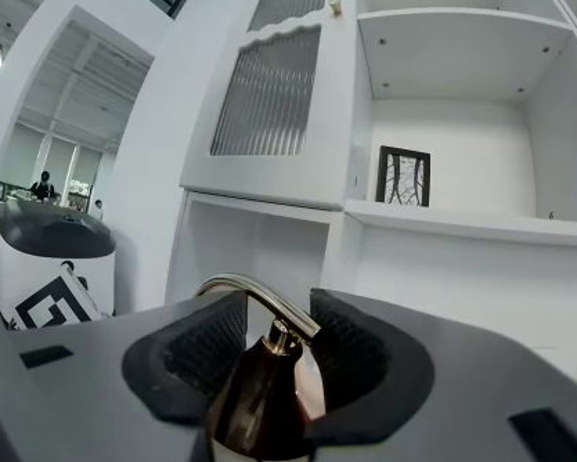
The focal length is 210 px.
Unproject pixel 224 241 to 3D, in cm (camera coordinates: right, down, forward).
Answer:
(-14.3, 2.6, 46.9)

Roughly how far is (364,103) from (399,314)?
35.8 centimetres

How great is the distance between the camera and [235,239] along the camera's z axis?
1.658 ft

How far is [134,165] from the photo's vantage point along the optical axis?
39.90 inches

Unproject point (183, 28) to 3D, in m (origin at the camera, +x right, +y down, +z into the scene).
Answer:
(-0.825, -1.509, 1.028)

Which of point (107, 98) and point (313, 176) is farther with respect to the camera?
point (107, 98)

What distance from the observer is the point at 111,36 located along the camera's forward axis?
33.64 inches

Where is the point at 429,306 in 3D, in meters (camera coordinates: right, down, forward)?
(0.295, 0.170, 0.401)

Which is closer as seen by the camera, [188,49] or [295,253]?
[295,253]

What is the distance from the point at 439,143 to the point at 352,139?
31.6 centimetres

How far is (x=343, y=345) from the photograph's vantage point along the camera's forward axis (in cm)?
9.1

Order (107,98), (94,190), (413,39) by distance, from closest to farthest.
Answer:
(413,39), (107,98), (94,190)

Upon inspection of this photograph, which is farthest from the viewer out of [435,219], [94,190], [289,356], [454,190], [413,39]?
[94,190]

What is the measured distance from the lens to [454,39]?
0.692 ft

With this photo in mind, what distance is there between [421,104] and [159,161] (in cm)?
107.8

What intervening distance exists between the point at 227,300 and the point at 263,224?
483 mm

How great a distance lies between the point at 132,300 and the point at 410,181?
4.071ft

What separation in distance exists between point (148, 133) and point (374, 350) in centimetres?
136.9

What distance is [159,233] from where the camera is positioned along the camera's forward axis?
2.720 ft

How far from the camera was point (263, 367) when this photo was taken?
0.108m

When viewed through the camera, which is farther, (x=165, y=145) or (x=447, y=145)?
(x=165, y=145)

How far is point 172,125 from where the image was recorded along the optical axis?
2.858 ft

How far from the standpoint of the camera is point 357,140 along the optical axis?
0.275 metres
